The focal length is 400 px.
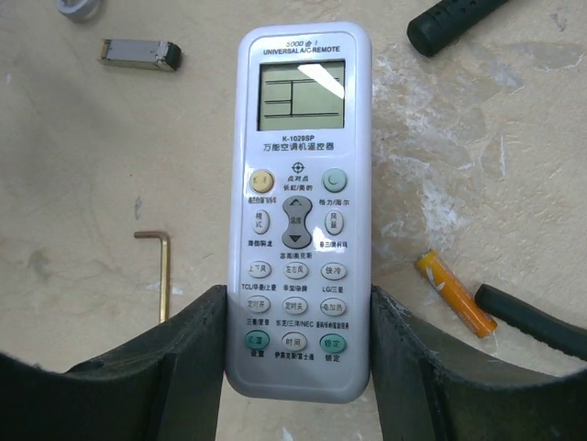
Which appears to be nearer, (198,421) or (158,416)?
(158,416)

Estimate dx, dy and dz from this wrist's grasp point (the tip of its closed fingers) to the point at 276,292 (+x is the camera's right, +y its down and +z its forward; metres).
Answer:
(-0.008, -0.005, -0.017)

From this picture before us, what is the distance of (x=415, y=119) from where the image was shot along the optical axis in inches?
7.65

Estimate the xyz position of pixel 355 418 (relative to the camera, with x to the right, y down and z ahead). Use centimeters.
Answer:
(2.9, 9.3, 18.4)

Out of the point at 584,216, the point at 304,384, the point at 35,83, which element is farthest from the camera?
the point at 35,83

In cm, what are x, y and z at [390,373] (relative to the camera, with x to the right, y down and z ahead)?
(2.7, 4.2, 10.9)

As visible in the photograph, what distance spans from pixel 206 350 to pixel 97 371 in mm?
41

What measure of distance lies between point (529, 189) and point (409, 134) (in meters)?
0.06

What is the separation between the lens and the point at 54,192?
0.26m

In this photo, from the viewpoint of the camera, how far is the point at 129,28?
25.5 centimetres

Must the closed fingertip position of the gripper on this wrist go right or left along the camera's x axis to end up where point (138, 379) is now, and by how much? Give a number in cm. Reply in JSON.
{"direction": "left", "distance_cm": 2.7}

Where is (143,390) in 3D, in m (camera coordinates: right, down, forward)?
(-0.024, 0.028, 0.065)

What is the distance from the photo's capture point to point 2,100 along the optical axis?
0.28 metres

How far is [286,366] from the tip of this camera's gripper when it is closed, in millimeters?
28

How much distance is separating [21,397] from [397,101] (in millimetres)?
192

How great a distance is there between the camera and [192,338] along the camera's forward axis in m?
0.09

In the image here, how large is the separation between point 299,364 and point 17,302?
0.709ft

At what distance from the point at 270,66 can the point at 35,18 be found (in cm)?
23.5

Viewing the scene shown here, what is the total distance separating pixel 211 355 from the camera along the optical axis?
111mm

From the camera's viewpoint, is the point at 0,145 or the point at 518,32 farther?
the point at 0,145

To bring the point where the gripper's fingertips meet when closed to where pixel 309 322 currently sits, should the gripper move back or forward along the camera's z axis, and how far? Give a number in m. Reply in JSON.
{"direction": "back", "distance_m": 0.020}

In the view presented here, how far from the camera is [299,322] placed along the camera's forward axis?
0.13m

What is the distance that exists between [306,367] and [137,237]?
0.15 metres

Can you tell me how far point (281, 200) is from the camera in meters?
0.14

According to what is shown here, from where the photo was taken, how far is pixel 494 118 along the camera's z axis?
18.3 cm

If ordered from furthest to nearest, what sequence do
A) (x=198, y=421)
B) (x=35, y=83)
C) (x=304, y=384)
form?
(x=35, y=83)
(x=304, y=384)
(x=198, y=421)

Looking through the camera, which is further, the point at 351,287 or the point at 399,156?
the point at 399,156
